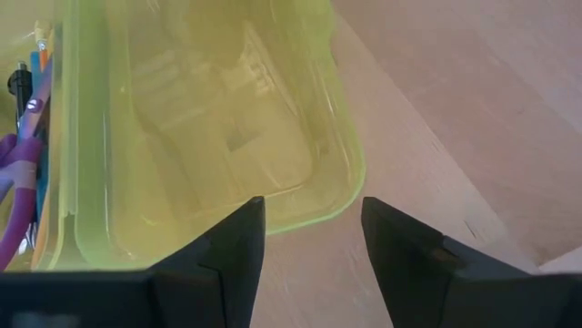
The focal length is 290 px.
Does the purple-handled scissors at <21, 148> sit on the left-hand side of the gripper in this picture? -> yes
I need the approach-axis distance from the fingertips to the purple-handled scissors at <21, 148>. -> Approximately 7.3 cm.
